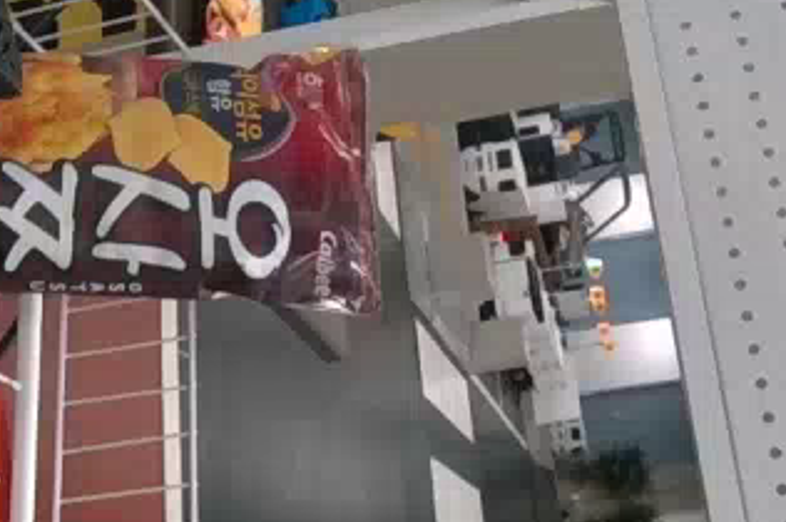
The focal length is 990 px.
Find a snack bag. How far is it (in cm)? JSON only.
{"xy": [138, 177], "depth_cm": 47.3}
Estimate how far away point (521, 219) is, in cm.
763.4
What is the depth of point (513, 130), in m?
7.75
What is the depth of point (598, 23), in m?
2.30
